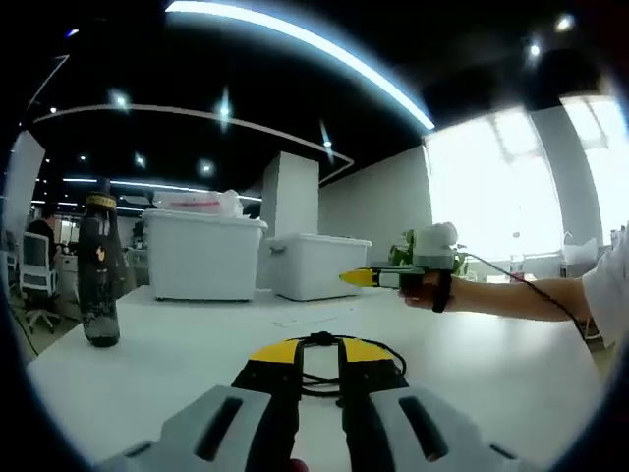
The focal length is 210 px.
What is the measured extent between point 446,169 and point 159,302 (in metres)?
3.07

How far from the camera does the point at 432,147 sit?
8.146 ft

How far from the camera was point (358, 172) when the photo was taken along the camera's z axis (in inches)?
148.94

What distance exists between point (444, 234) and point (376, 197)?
10.601 ft

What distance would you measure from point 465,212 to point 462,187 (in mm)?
337

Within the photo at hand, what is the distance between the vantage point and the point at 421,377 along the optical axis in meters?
0.19

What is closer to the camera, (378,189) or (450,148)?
(450,148)

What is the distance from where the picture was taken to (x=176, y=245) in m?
0.51

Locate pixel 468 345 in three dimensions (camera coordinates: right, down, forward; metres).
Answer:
(0.244, 0.176, 0.245)

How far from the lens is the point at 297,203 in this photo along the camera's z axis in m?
3.11

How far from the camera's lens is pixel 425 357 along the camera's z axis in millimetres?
242

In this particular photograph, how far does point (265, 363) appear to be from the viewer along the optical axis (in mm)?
77

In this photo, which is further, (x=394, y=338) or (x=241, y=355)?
(x=394, y=338)

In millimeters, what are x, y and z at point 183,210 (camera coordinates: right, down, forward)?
(-453, -93, 566)

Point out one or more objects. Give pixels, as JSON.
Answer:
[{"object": "coiled black data cable", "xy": [321, 339]}, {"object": "white desktop", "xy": [511, 364]}, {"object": "dark water bottle", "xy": [98, 269]}]

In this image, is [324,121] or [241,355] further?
[324,121]

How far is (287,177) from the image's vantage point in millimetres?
3051

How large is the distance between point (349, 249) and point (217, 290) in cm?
51.9
